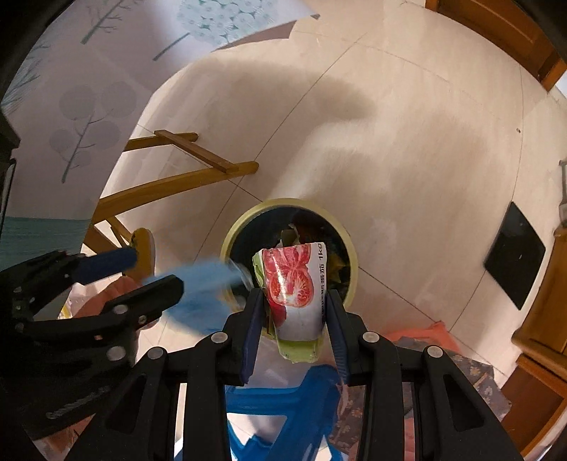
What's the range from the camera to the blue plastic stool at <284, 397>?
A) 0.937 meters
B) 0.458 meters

B) 0.458 meters

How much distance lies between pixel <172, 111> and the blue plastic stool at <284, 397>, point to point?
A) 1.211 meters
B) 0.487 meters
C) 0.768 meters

A) 1.211 meters

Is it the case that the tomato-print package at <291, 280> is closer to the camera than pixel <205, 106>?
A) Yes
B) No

A) Yes

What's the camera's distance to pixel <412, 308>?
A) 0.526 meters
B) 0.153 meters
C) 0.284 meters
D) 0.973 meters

A) 0.526 meters

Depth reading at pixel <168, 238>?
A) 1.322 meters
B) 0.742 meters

B) 0.742 meters

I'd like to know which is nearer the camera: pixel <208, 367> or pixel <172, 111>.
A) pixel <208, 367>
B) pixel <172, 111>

A) pixel <208, 367>

